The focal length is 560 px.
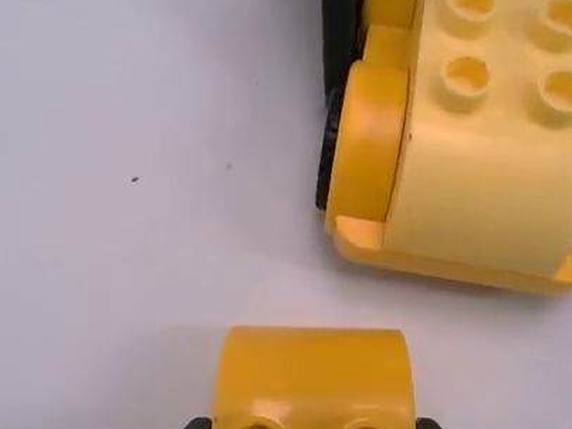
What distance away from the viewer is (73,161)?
14.1 cm

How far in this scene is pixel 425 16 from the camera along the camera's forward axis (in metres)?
0.103

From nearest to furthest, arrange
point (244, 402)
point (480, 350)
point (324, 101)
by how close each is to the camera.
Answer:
point (244, 402)
point (480, 350)
point (324, 101)

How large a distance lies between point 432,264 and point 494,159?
1.02 inches

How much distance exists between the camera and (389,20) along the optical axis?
120 mm

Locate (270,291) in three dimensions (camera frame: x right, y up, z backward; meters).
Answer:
(-0.003, -0.017, -0.123)

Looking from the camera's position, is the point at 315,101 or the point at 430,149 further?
the point at 315,101

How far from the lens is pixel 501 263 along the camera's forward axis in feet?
0.345

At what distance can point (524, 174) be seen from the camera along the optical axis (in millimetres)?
95

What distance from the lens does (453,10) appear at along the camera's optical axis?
0.100 m

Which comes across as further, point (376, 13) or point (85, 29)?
point (85, 29)

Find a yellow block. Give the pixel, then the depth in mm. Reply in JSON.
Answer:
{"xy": [311, 385], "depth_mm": 87}

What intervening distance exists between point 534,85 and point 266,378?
0.068 metres

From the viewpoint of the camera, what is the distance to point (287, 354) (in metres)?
0.093

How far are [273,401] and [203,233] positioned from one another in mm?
54

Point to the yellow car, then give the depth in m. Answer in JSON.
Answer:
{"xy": [494, 182], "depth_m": 0.096}

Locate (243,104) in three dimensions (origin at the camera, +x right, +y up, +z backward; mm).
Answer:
(-11, 28, -146)

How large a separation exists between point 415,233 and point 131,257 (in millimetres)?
65

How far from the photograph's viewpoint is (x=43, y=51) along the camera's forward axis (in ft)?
0.513
